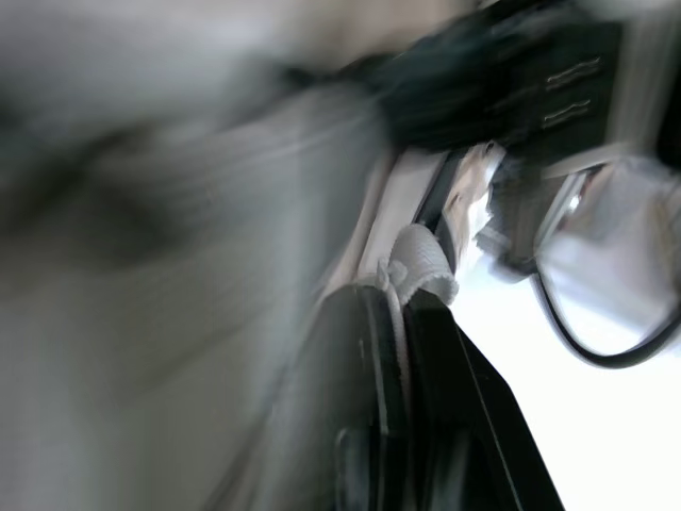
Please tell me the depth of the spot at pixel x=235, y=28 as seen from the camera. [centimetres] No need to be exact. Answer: 8 cm.
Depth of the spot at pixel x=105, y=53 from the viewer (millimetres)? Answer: 65 mm.
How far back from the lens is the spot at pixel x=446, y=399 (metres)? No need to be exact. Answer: 0.06 m.
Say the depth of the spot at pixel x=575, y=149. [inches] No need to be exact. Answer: 5 in.
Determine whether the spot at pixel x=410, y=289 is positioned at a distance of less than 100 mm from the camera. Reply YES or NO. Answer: YES.
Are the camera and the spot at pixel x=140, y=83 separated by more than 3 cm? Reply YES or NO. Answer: YES.
